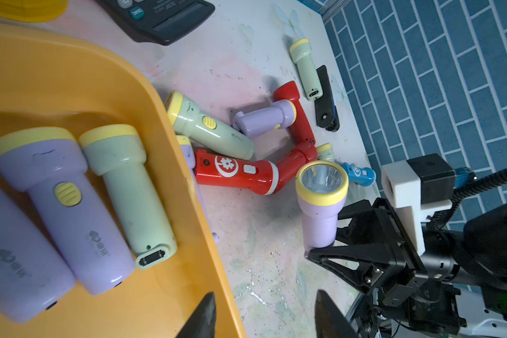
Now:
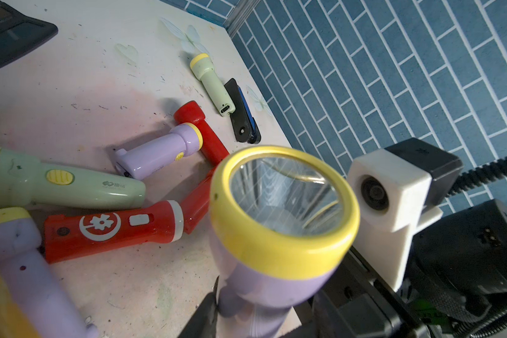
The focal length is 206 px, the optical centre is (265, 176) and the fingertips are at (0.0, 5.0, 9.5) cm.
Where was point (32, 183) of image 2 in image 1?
[195, 123]
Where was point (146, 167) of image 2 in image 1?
[254, 131]
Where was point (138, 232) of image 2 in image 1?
[246, 178]
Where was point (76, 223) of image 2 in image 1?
[213, 159]
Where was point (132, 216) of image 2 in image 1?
[245, 165]
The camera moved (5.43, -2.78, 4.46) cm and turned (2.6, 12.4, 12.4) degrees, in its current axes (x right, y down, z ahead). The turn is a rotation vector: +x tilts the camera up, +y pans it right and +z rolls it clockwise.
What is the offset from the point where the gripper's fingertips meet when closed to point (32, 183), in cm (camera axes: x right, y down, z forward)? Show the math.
In image 1: (195, 123)
Lens distortion: small
Without the rotation = (195, 123) rotated by (-2.6, -12.4, -12.4) degrees = (131, 150)
Disparity in x = 131 - 32 = 99 px
Pixels from centre = 131 - 265 = -134 px
Depth = (focal length * move right - pixels from centre * move ahead) / disparity = (206 * 5.43 - (-134) * 4.46) / 99 = (1118.58 - (-597.64)) / 99 = 1716.22 / 99 = 17.3 cm
Right of the camera = (x - centre x) * depth / focal length = (32 - 265) * 17.3 / 206 = -19.6 cm
Down from the camera = (y - centre y) * depth / focal length = (183 - 176) * 17.3 / 206 = 0.6 cm
Offset = (right, down, depth) - fingertips = (-19.6, 0.6, 17.3) - (0.0, 5.0, 9.5) = (-19.6, -4.4, 7.8) cm
Would the fingertips close on that exact spot? no
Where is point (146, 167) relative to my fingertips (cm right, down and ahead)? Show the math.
In image 1: (254, 131)
Lens distortion: small
Without the rotation = (254, 131) rotated by (-2.6, -12.4, -12.4) degrees = (200, 147)
Disparity in x = 200 - 146 = 54 px
Pixels from centre = 200 - 265 = -65 px
Depth = (focal length * move right - pixels from centre * move ahead) / disparity = (206 * 5.43 - (-65) * 4.46) / 54 = (1118.58 - (-289.9)) / 54 = 1408.48 / 54 = 26.1 cm
Right of the camera = (x - centre x) * depth / focal length = (146 - 265) * 26.1 / 206 = -15.1 cm
Down from the camera = (y - centre y) * depth / focal length = (167 - 176) * 26.1 / 206 = -1.1 cm
Offset = (right, down, depth) - fingertips = (-15.1, -1.1, 26.1) - (0.0, 5.0, 9.5) = (-15.1, -6.1, 16.6) cm
Would the fingertips close on that exact spot? no
